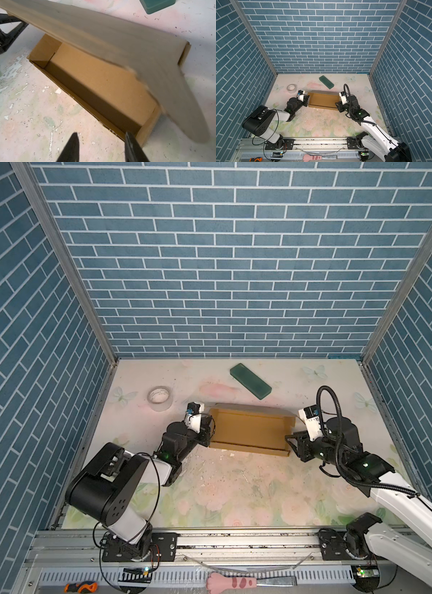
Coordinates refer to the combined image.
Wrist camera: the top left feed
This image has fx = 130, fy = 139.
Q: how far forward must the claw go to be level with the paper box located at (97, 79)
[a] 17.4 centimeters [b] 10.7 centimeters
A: a
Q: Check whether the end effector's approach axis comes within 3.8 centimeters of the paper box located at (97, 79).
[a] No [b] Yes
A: a
